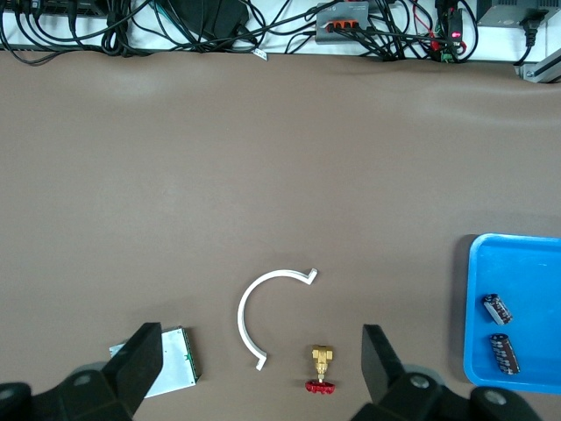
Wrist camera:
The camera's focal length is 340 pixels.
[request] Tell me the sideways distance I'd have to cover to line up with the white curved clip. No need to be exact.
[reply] 5 cm right
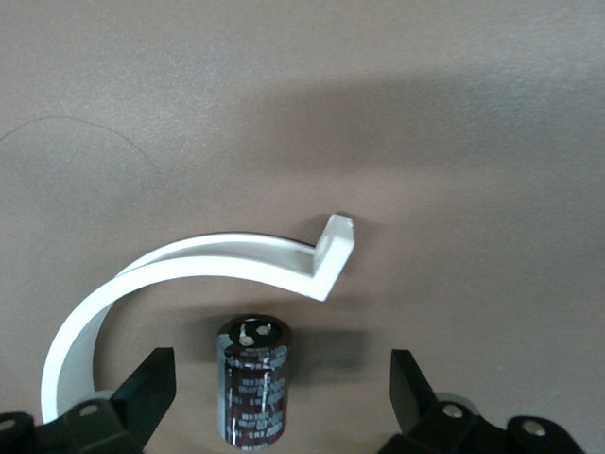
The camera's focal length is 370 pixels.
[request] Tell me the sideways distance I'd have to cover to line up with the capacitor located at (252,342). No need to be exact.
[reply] 1 cm left
